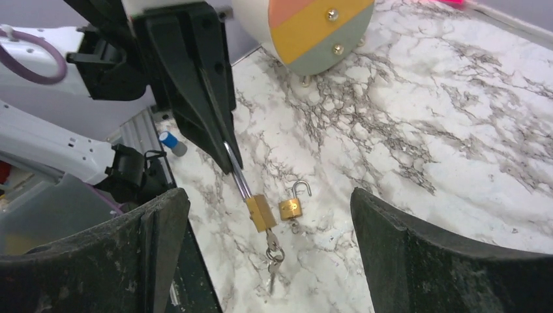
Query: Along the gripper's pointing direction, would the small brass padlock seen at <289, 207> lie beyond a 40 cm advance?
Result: no
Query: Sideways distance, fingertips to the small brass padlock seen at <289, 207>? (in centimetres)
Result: right 2.5 cm
